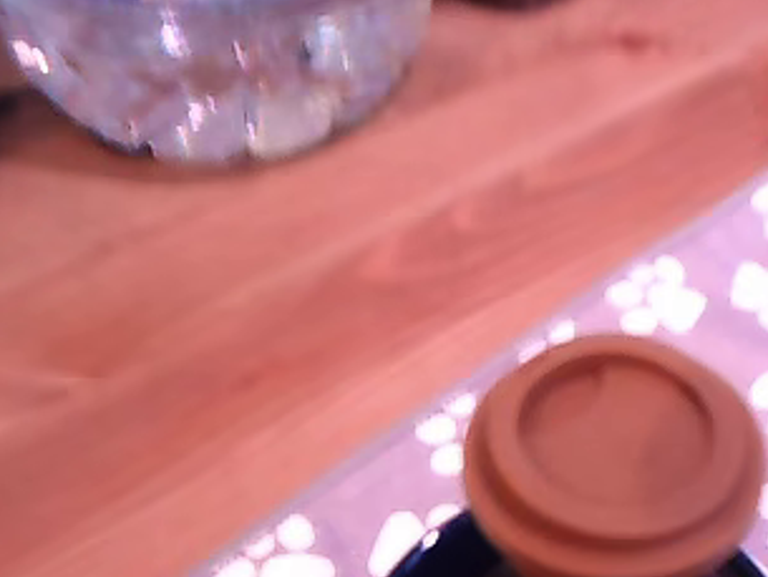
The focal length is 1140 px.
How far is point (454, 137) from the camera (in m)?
0.42
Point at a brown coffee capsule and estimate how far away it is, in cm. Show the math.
Pixel: (615, 457)
Opposite edges: (504, 556), (757, 425)
Apparent size = sqrt((757 - 504)^2 + (556 - 425)^2) = 285 px
Actual size ≈ 2.7 cm
Depth = focal length * actual size / apparent size = 1140 * 2.7 / 285 = 10.8 cm
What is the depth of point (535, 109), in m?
0.43
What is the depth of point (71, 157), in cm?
41.3
